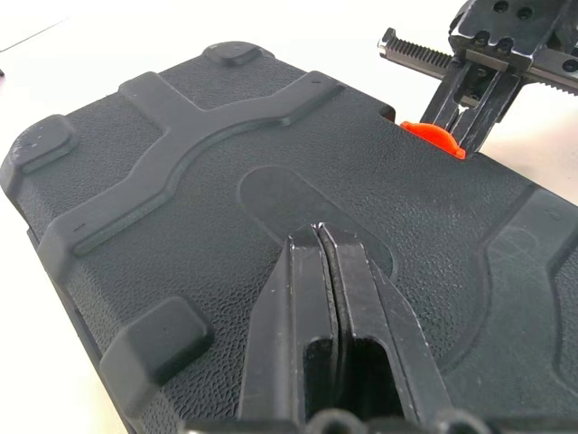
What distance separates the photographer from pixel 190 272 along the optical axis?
0.111m

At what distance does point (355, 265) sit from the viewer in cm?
7.2

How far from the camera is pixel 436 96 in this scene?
171mm

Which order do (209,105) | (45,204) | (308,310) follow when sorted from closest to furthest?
(308,310)
(45,204)
(209,105)

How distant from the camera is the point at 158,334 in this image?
0.099 m

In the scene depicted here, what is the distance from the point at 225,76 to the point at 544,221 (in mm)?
155

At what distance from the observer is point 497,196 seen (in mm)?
132

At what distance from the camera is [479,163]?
149mm

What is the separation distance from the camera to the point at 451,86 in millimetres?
167

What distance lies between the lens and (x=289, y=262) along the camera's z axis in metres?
0.072

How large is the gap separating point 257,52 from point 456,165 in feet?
0.392

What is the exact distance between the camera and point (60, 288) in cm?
11.9

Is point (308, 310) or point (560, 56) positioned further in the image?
point (560, 56)

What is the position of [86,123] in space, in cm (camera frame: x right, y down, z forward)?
(-9.5, -4.5, 16.5)

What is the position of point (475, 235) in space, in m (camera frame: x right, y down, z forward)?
(0.062, 0.005, 0.118)

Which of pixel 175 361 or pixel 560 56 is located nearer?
pixel 175 361

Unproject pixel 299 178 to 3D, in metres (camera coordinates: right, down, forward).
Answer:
(0.004, -0.015, 0.135)

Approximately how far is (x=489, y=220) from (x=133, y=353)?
0.396 feet

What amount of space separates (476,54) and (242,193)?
0.123m

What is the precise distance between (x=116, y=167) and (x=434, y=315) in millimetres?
130

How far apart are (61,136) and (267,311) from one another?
0.145 m

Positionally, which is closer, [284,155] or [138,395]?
[138,395]

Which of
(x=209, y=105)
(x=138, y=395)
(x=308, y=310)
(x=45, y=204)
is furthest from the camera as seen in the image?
(x=209, y=105)
